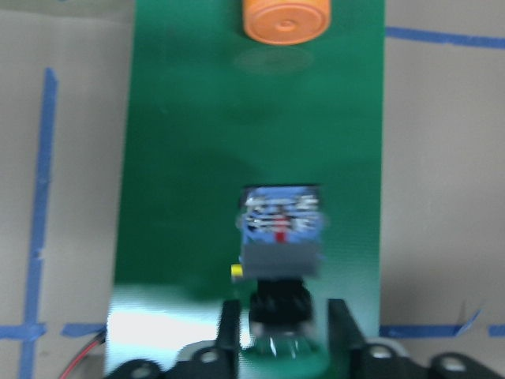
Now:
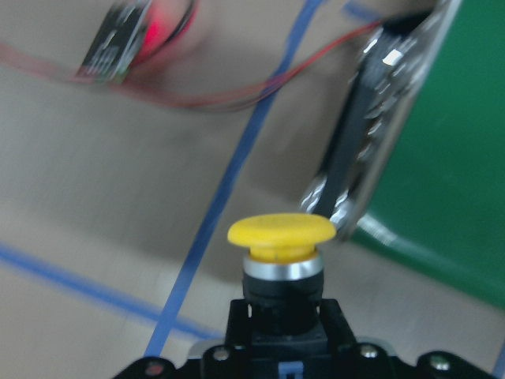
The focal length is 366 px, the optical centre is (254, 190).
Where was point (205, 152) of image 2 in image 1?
out of view
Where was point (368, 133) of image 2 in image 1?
out of view
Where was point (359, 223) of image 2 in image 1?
out of view
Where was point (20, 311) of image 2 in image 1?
out of view
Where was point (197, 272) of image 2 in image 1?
out of view
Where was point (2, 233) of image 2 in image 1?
out of view
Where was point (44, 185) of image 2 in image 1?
out of view
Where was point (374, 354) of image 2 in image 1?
on the gripper
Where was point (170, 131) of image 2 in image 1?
out of view
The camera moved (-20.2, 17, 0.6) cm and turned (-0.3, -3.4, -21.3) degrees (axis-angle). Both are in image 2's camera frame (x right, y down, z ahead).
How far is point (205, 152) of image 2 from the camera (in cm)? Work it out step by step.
In image 1: out of view, so can't triangulate
Depth ~ 25.2 cm
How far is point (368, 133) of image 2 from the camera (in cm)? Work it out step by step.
In image 1: out of view, so can't triangulate
Depth ~ 19.7 cm
